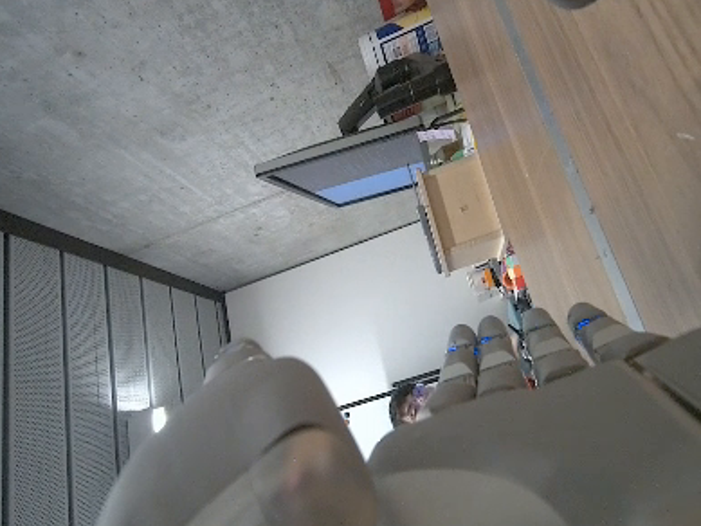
Along the viewing direction, how far away is the spot at pixel (339, 173) in metres? About 1.03 meters
Along the viewing direction, how far away is the spot at pixel (155, 175) in metres? About 1.59 meters
Along the viewing direction, how far away is the spot at pixel (121, 90) in metres? About 1.25 meters
Along the viewing direction, how far away is the spot at pixel (350, 36) in metres? About 1.23 meters
